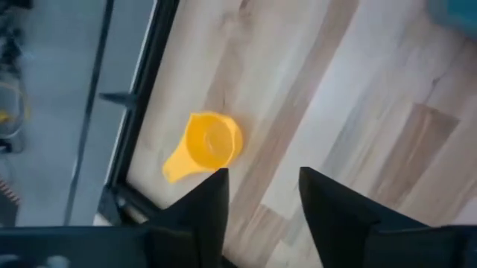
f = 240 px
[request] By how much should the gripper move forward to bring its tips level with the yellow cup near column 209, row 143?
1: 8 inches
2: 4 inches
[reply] 1
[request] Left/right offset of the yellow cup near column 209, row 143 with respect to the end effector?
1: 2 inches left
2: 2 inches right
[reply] 1
